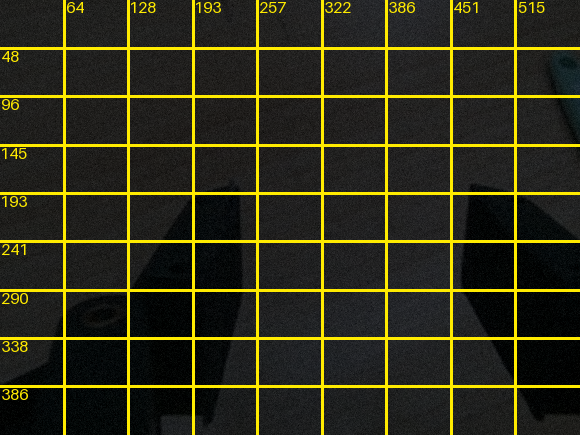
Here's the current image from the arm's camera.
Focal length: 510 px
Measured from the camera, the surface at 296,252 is 163 mm away.
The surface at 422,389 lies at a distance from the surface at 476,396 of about 15 mm.
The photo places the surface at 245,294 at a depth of 155 mm.
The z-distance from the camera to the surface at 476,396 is 142 mm.
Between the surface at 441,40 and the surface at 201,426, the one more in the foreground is the surface at 201,426.
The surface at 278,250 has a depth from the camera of 163 mm.
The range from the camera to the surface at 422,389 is 143 mm.
